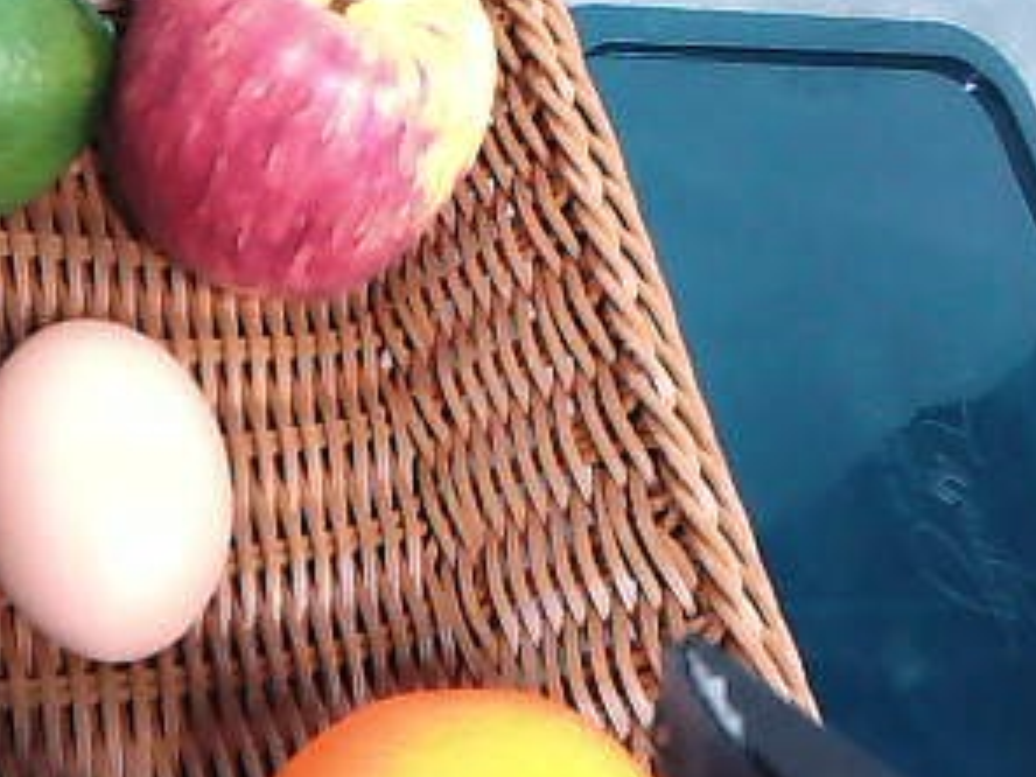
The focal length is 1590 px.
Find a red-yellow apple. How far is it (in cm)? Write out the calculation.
Location: (306, 68)
Opposite edges: (135, 18), (458, 179)
Span in pixels = √((458 - 135)² + (179 - 18)²) = 361 px
True span ≈ 6.6 cm
Distance from the camera = focal length · true span / span in pixels = 1590 · 6.6 / 361 = 29.1 cm
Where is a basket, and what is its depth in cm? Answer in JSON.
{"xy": [477, 460], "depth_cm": 31.6}
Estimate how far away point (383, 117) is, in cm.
28.1
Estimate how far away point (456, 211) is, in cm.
33.2
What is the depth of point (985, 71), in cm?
46.2
